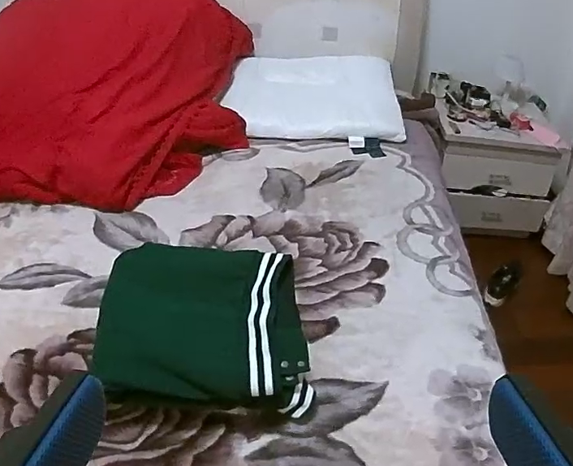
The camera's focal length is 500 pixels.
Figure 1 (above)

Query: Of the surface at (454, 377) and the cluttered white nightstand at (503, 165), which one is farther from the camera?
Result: The cluttered white nightstand at (503, 165).
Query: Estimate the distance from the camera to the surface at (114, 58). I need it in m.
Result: 1.18 metres.
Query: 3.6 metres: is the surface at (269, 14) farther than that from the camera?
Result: No.
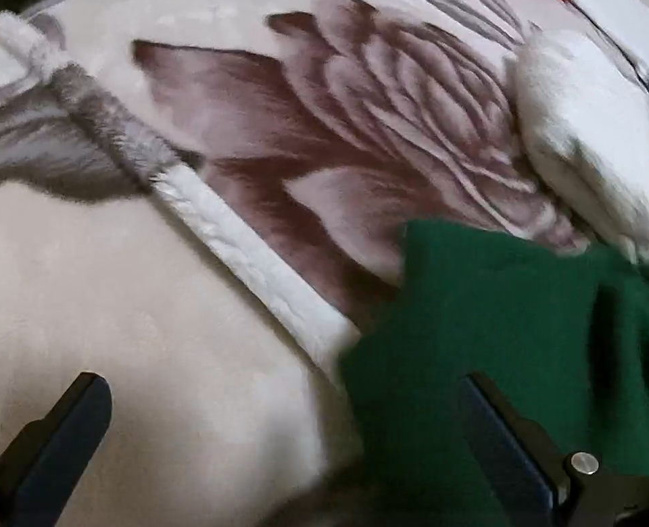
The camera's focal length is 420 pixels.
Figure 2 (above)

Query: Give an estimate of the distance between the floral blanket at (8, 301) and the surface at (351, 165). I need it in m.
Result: 0.26 metres.
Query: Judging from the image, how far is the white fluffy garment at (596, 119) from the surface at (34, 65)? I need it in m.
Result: 0.55 metres.
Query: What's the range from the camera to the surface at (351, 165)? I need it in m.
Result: 0.32 metres.
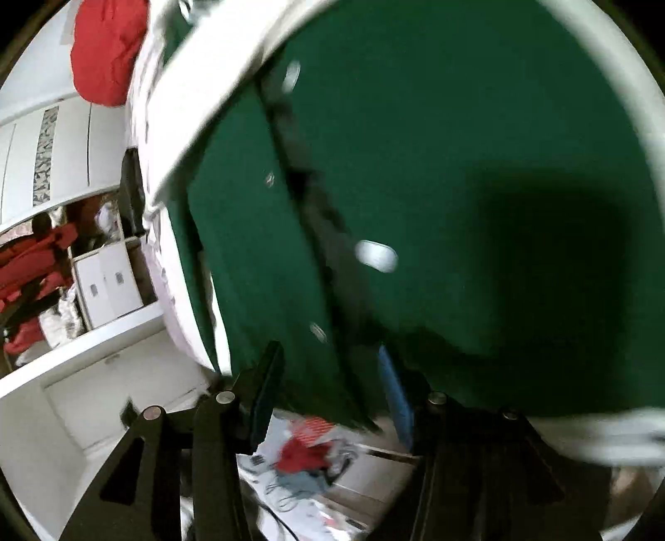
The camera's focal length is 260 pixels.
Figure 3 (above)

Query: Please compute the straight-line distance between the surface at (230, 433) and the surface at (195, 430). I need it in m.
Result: 0.01 metres.
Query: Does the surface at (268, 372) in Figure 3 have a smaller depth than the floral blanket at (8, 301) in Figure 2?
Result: Yes.
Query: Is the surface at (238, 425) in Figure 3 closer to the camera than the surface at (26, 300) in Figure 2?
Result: Yes.
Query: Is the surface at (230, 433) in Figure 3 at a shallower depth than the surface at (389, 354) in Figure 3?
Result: Yes.
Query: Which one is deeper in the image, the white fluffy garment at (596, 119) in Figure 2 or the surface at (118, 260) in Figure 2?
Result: The white fluffy garment at (596, 119) in Figure 2.
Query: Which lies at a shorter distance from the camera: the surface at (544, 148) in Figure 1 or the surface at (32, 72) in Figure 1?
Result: The surface at (32, 72) in Figure 1.
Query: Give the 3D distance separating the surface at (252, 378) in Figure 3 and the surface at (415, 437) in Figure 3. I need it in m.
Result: 0.06 metres.
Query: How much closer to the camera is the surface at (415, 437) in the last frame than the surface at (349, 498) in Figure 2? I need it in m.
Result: 0.17 metres.
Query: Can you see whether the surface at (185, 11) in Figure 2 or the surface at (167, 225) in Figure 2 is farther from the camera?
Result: The surface at (185, 11) in Figure 2.
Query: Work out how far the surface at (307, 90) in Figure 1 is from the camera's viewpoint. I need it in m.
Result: 1.44 metres.
